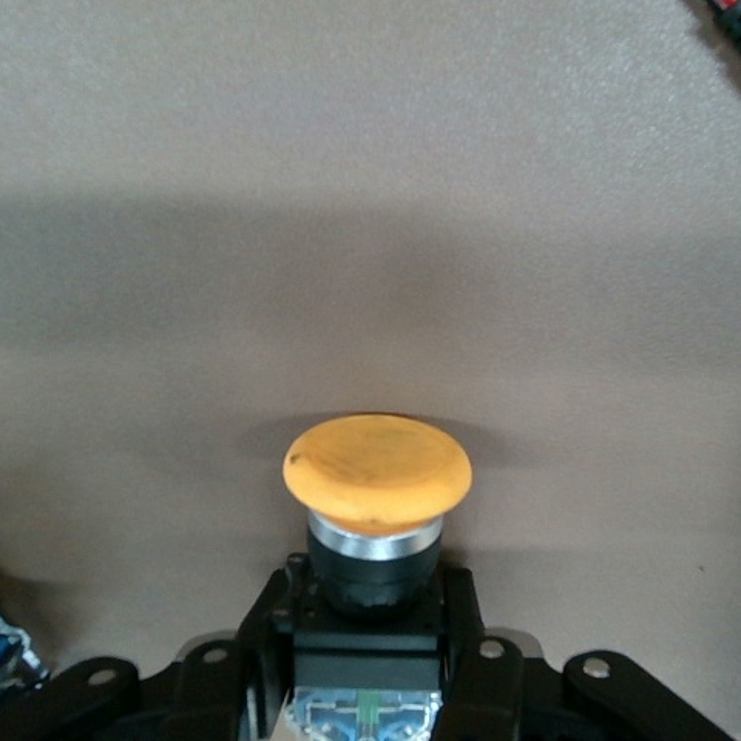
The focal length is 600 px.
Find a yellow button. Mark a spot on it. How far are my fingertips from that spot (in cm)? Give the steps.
Where the fingertips would meet: pixel (371, 603), depth: about 16.4 cm
Yellow button: pixel (378, 474), depth: about 11.9 cm
Forward = object depth - fingertip depth = 11.9 - 16.4 = -4.5 cm
Right of the fingertips: about 0.4 cm
Down from the fingertips: about -4.3 cm
Total distance = sqrt(forward^2 + right^2 + down^2) = sqrt((-4.5)^2 + 0.4^2 + (-4.3)^2) = 6.2 cm
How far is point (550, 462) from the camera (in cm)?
14.6
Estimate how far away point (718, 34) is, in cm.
11.6
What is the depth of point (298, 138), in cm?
12.1
